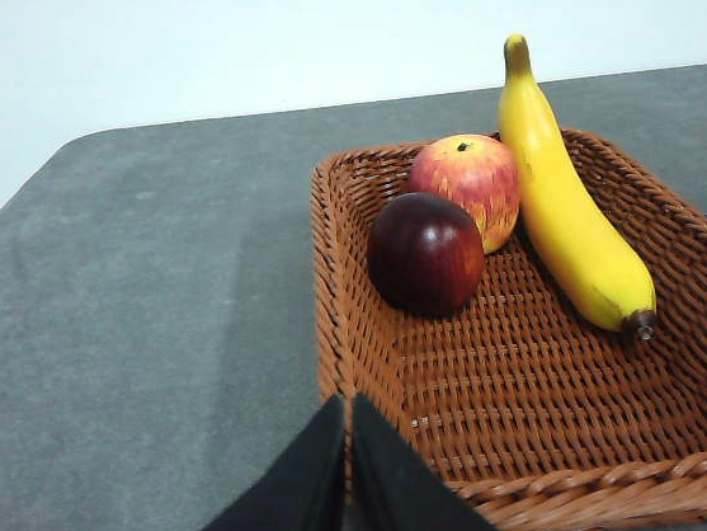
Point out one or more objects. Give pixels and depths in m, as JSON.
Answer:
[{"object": "wicker basket", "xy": [466, 388], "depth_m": 0.278}, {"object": "red-yellow apple", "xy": [469, 183], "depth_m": 0.333}, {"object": "banana", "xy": [568, 210], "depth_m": 0.333}, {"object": "dark red-purple fruit", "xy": [427, 253], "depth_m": 0.296}]

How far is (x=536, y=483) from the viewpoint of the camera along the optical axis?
17.2cm

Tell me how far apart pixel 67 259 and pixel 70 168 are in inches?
8.44

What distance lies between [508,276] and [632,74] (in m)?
0.51

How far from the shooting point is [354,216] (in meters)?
0.39

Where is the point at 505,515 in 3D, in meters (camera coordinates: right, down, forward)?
(0.044, 0.072, 0.167)

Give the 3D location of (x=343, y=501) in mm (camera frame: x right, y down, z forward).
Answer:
(-2, 47, 114)

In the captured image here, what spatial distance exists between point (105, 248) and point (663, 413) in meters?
0.39

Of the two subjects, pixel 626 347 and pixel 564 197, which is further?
pixel 564 197

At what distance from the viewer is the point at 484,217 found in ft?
1.11

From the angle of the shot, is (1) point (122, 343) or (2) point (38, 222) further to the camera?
(2) point (38, 222)

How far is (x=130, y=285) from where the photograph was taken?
0.40m

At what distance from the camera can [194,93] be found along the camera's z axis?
689mm

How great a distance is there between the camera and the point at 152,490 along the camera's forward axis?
9.87 inches

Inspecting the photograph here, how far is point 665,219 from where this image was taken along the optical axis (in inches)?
12.04

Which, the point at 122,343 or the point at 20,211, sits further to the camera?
the point at 20,211

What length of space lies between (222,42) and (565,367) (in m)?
0.55

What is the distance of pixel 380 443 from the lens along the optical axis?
9.7 centimetres
